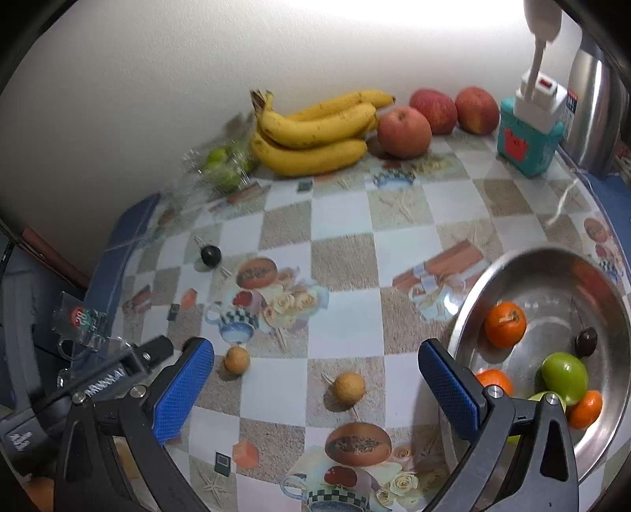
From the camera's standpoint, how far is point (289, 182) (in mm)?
324

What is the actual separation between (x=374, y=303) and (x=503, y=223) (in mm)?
167

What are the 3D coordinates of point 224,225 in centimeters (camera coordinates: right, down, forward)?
(-12.7, -6.5, 32.3)

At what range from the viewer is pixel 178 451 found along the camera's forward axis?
18.5 cm

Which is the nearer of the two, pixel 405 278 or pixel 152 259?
pixel 405 278

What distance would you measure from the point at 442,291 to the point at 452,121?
259 millimetres

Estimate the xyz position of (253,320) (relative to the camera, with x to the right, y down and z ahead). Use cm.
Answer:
(-6.2, 5.0, 23.7)

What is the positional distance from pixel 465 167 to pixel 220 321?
350mm

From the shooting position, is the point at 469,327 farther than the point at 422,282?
No

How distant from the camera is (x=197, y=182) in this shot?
348 millimetres

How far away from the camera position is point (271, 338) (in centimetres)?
22.3

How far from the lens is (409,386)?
0.165 meters

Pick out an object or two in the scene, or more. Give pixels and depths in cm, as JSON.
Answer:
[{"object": "round polished-metal bowl", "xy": [512, 271], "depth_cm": 15.3}]

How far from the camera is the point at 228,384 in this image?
21.2cm

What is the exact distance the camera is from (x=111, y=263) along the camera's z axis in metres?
0.441

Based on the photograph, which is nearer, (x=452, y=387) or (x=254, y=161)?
(x=452, y=387)

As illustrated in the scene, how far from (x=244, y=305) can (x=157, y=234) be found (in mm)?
288

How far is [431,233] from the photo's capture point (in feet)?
0.720
